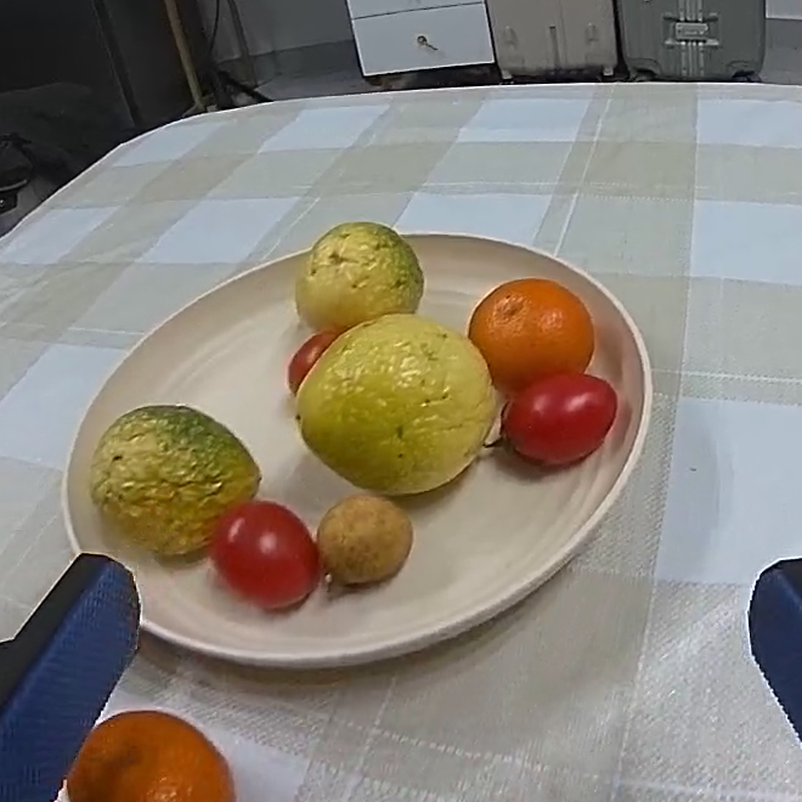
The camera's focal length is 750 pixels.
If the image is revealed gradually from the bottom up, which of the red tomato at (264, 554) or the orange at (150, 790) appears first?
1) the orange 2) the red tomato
1)

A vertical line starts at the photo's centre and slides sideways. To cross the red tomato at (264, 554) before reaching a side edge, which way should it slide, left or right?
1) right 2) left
2)

